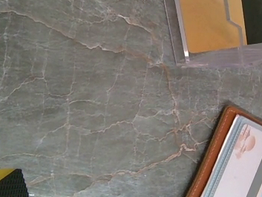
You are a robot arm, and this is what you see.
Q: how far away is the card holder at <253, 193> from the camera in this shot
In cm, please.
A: 23.9 centimeters.
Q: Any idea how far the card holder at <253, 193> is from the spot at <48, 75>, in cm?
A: 18.8 centimeters.
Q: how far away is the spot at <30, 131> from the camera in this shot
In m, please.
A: 0.168 meters.
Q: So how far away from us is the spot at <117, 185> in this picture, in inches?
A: 7.8 inches.
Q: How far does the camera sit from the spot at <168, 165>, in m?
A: 0.210 meters.
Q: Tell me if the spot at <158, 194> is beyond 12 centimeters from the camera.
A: Yes.
